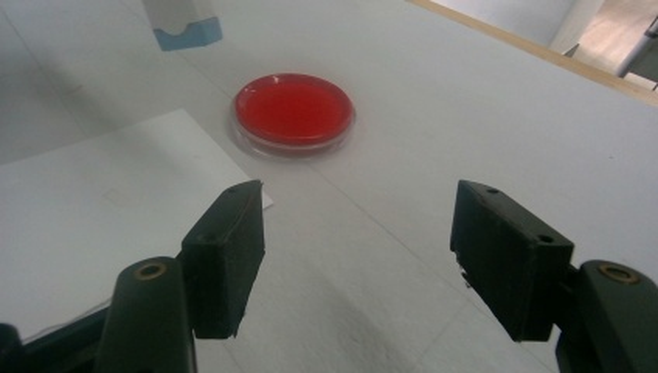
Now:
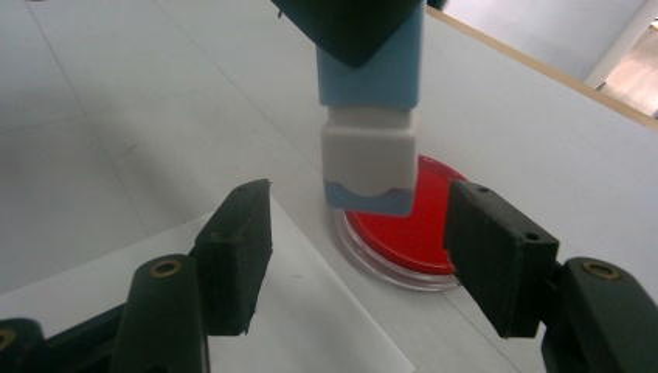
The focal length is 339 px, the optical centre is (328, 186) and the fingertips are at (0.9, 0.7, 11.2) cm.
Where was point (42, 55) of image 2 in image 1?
[4, 28]
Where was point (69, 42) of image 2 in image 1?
[26, 19]
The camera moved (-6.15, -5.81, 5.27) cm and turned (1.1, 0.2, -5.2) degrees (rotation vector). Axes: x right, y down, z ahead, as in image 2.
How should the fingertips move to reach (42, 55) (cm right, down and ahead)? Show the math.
In image 1: (4, 28)
Lens distortion: small
With the camera's turn undone = (4, 28) rotated by (-1.1, -0.2, 5.2) degrees = (20, 7)
Parallax in y = 7 - 55 = -48 px
Pixels from centre = 7 - 186 = -179 px
Depth = (focal length * move down - pixels from centre * move ahead) / parallax = (339 * (-5.81) - (-179) * 5.27) / (-48) = (-1969.59 - (-943.33)) / (-48) = -1026.26 / (-48) = 21.4 cm
Right of the camera ≈ -18.2 cm
Down from the camera ≈ -8.4 cm
From the fingertips = (right, down, depth) - fingertips = (-18.2, -8.4, 21.4) - (0.9, 0.7, 11.2) = (-19.1, -9.1, 10.2) cm
Between the fingers? no
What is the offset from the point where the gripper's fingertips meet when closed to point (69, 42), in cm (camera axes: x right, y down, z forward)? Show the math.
In image 1: (26, 19)
Lens distortion: small
With the camera's turn undone = (26, 19) rotated by (-1.1, -0.2, 5.2) degrees = (43, 0)
Parallax in y = 0 - 42 = -42 px
Pixels from centre = 0 - 186 = -186 px
Depth = (focal length * move down - pixels from centre * move ahead) / parallax = (339 * (-5.81) - (-186) * 5.27) / (-42) = (-1969.59 - (-980.22)) / (-42) = -989.37 / (-42) = 23.6 cm
Right of the camera ≈ -18.3 cm
Down from the camera ≈ -10.1 cm
From the fingertips = (right, down, depth) - fingertips = (-18.3, -10.1, 23.6) - (0.9, 0.7, 11.2) = (-19.2, -10.8, 12.4) cm
Between the fingers? no
